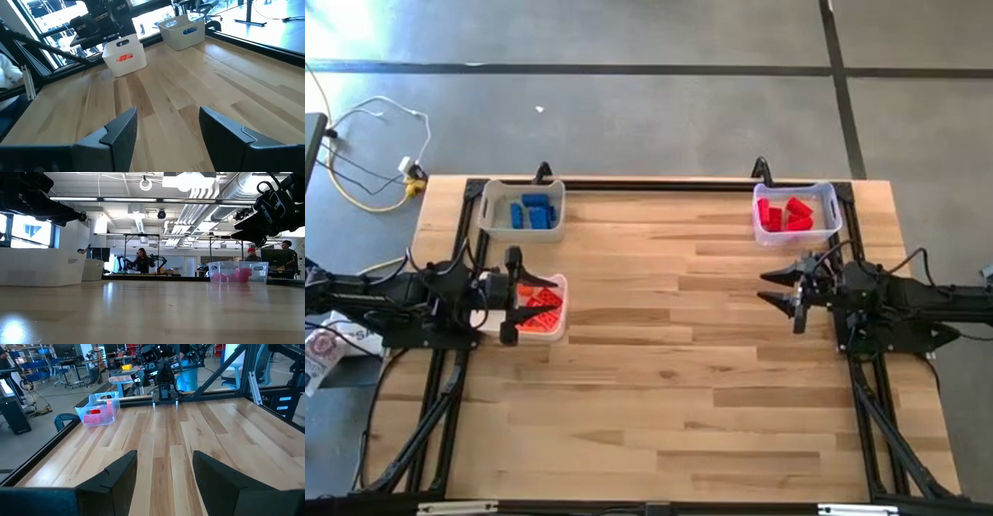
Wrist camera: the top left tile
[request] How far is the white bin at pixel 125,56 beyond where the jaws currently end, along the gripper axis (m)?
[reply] Along the gripper's pointing direction, the white bin at pixel 125,56 lies ahead of the fingertips by 0.402 m.
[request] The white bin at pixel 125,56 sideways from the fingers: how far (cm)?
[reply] The left/right gap between the gripper fingers and the white bin at pixel 125,56 measures 10.9 cm left.
